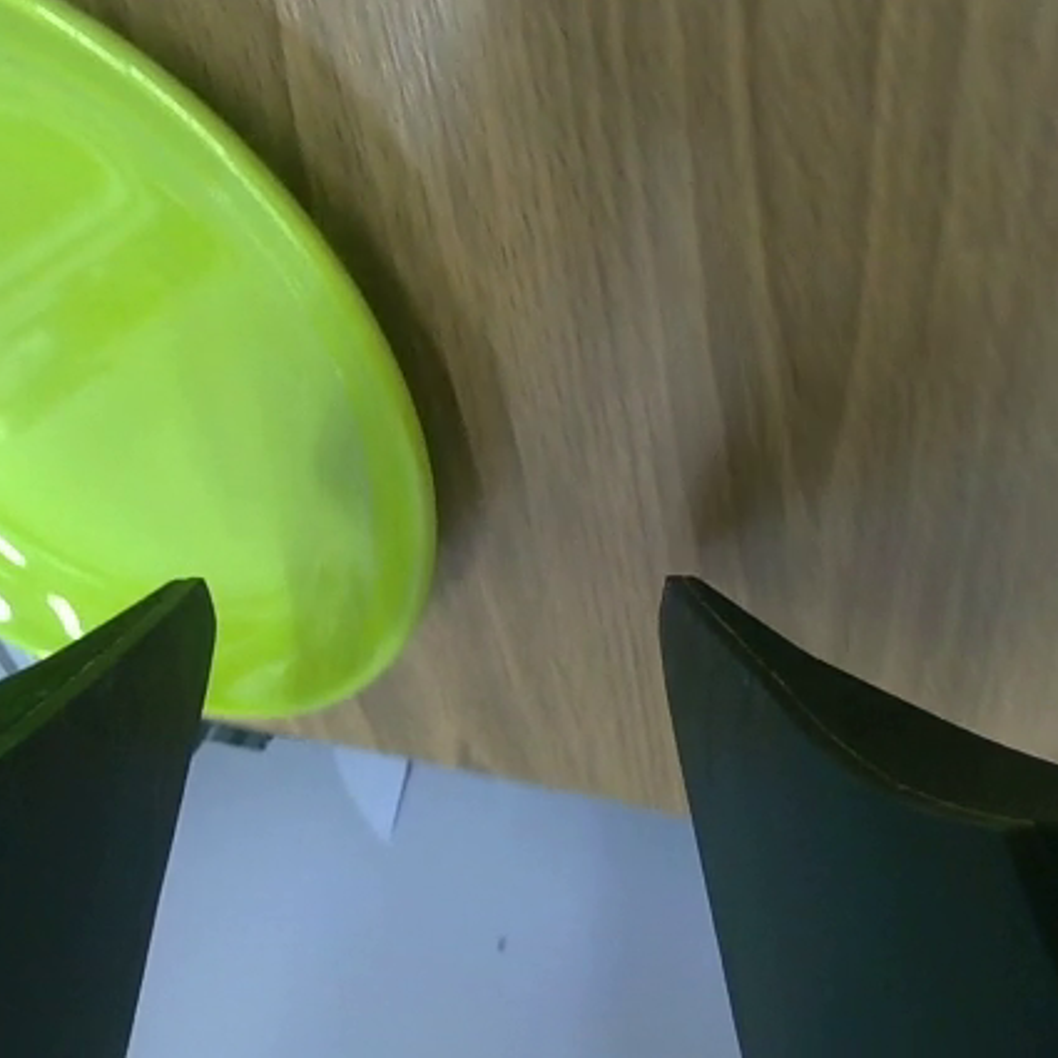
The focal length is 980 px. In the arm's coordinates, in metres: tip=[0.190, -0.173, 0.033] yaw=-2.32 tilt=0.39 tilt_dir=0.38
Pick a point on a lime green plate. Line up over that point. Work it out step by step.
Lime green plate: pixel (16, 287)
Where the gripper would land: (489, 481)
Gap right in the image ≈ -0.084 m
Gap up in the image ≈ 0.026 m
Image right, in the arm's axes = (cos(yaw), sin(yaw)) = (cos(-2.32), sin(-2.32)) = (-0.681, -0.732)
Image up, in the arm's axes = (-sin(yaw), cos(yaw)) = (0.732, -0.681)
Move = gap right · image right + gap up · image up = -0.084 · (-0.681, -0.732) + 0.026 · (0.732, -0.681) = (0.076, 0.044) m
New position = tip + move = (0.190, -0.173) + (0.076, 0.044) = (0.266, -0.129) m
Length of the move = √(0.076² + 0.044²) = 0.088 m
Lined up before moving (within 0.02 m)? 0.088 ≥ 0.02, so no
